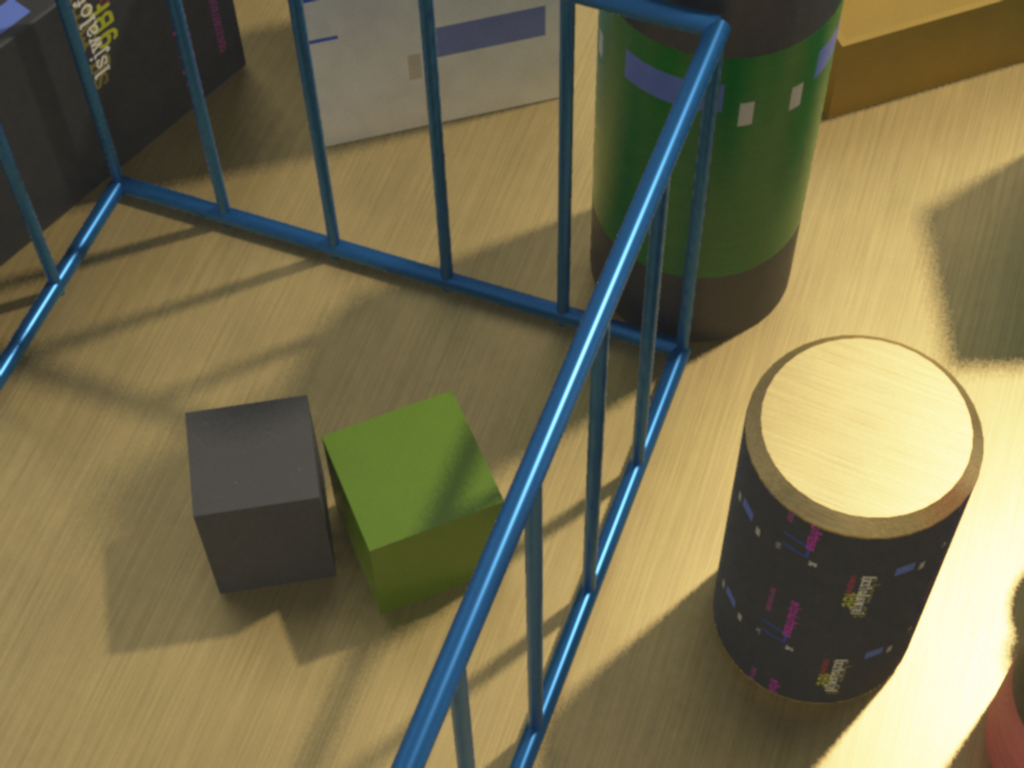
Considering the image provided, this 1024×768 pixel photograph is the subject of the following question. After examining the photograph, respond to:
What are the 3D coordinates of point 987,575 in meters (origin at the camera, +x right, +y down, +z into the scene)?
(0.161, 0.065, 0.602)

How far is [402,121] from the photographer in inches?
27.86

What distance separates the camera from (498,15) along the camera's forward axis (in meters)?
0.67

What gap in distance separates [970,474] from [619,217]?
17.7cm

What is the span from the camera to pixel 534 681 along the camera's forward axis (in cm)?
53.3

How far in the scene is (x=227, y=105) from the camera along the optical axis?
722mm

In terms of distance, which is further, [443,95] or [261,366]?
[443,95]

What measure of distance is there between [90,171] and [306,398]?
170 mm

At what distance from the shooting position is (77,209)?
69.4 centimetres

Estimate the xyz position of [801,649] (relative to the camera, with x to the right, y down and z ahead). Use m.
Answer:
(0.088, 0.081, 0.542)

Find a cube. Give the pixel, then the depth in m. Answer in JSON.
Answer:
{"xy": [413, 498], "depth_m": 0.569}

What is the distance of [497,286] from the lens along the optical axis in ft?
2.17

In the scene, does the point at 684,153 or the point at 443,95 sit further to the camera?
the point at 443,95

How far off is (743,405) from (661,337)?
39 mm

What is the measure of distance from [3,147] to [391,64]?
15.5 cm

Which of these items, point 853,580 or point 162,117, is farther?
point 162,117

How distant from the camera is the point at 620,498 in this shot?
0.61m

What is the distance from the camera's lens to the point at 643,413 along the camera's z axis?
1.933 ft
